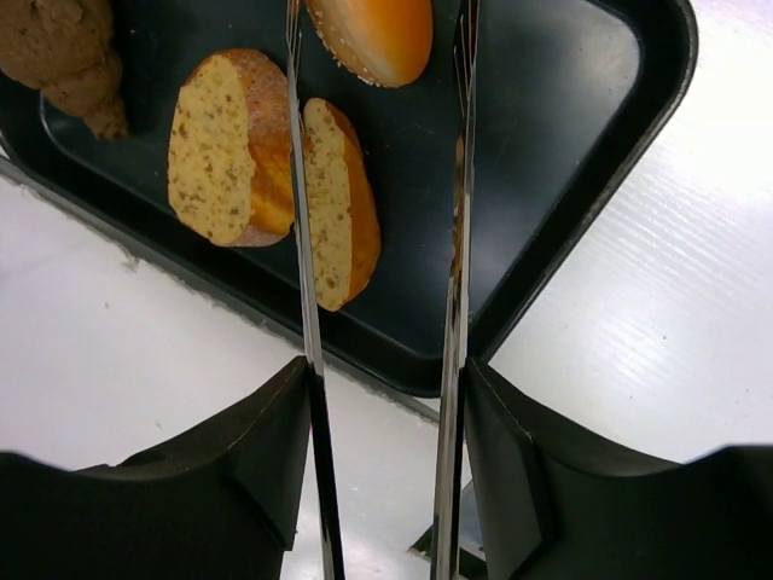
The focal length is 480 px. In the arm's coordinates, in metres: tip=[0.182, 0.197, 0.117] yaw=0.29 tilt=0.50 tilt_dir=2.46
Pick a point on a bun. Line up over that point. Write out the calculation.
Bun: pixel (375, 34)
Spot straight below the gripper: (456, 238)
Gap right in the image ≈ -0.033 m
Gap up in the image ≈ 0.098 m
Image right, in the arm's axes = (cos(yaw), sin(yaw)) = (cos(0.29), sin(0.29)) = (0.958, 0.286)
Image up, in the arm's axes = (-sin(yaw), cos(yaw)) = (-0.286, 0.958)
Move = gap right · image right + gap up · image up = -0.033 · (0.958, 0.286) + 0.098 · (-0.286, 0.958) = (-0.060, 0.084) m
New position = tip + move = (0.182, 0.197) + (-0.060, 0.084) = (0.122, 0.281) m
Length of the move = √((-0.060)² + 0.084²) = 0.103 m
Lined up before moving (within 0.02 m)? 0.103 ≥ 0.02, so no
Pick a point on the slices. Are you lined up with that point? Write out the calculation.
Slices: pixel (224, 145)
Spot straight below the gripper: (456, 238)
Gap right in the image ≈ -0.124 m
Gap up in the image ≈ 0.047 m
Image right, in the arm's axes = (cos(yaw), sin(yaw)) = (cos(0.29), sin(0.29)) = (0.958, 0.286)
Image up, in the arm's axes = (-sin(yaw), cos(yaw)) = (-0.286, 0.958)
Move = gap right · image right + gap up · image up = -0.124 · (0.958, 0.286) + 0.047 · (-0.286, 0.958) = (-0.132, 0.010) m
New position = tip + move = (0.182, 0.197) + (-0.132, 0.010) = (0.050, 0.207) m
Length of the move = √((-0.132)² + 0.010²) = 0.132 m
Lined up (within 0.02 m)? 0.132 ≥ 0.02, so no
